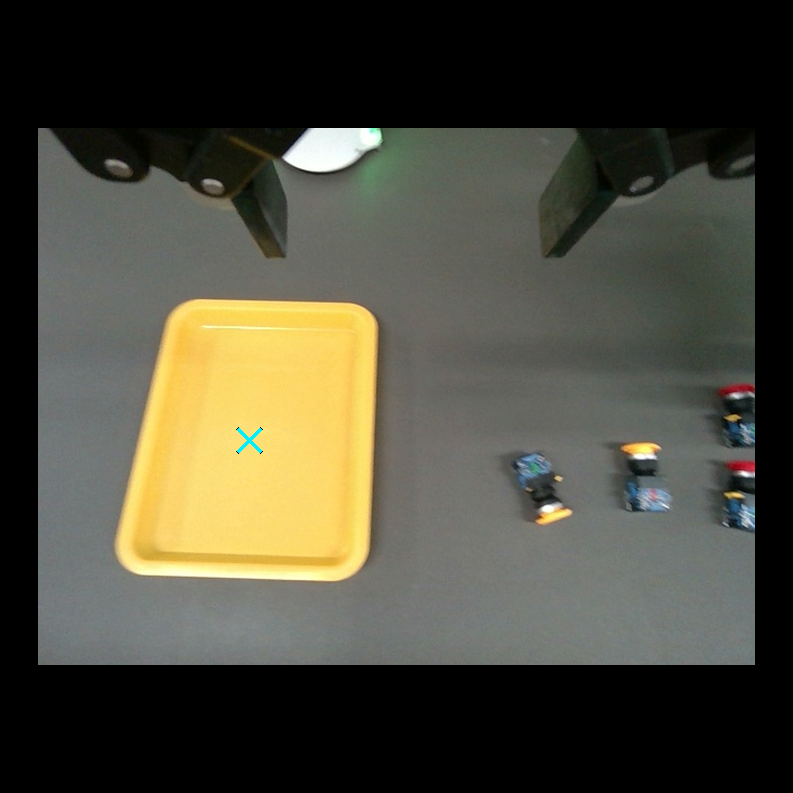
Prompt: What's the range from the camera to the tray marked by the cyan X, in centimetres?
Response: The tray marked by the cyan X sits about 52 cm away.

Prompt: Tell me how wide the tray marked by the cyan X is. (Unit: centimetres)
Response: Around 27 cm, I'd say.

